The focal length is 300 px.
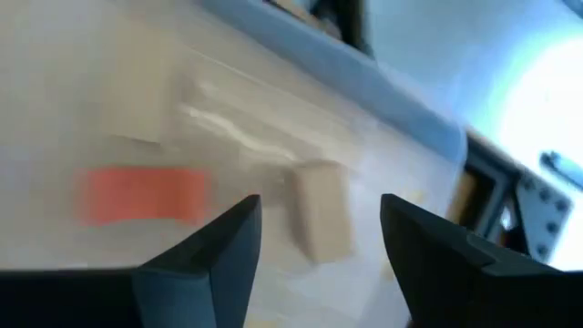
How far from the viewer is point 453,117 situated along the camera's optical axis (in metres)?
0.220

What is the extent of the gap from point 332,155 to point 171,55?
127 millimetres

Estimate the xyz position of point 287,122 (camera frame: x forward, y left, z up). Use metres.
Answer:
(0.207, 0.003, 0.029)

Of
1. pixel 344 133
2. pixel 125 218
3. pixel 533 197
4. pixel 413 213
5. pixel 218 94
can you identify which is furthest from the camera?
pixel 533 197

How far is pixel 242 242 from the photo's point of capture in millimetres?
81

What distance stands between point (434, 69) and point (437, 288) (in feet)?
0.660

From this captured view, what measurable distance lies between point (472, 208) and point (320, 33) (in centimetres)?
18.9

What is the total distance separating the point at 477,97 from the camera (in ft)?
0.793

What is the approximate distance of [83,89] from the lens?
17.7 centimetres

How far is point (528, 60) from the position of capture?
10.08 inches

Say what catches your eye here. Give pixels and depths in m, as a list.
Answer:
- tan block (324,219): 0.191 m
- red block (141,193): 0.169 m

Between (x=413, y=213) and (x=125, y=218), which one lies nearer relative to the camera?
(x=413, y=213)

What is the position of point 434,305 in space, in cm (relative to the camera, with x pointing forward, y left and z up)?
(7.4, -3.6, -3.6)

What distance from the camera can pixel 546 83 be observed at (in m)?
0.262

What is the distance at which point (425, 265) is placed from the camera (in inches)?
3.04

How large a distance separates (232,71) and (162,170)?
7.8 cm

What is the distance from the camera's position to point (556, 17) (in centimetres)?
26.2

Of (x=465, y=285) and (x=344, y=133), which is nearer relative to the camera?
(x=465, y=285)
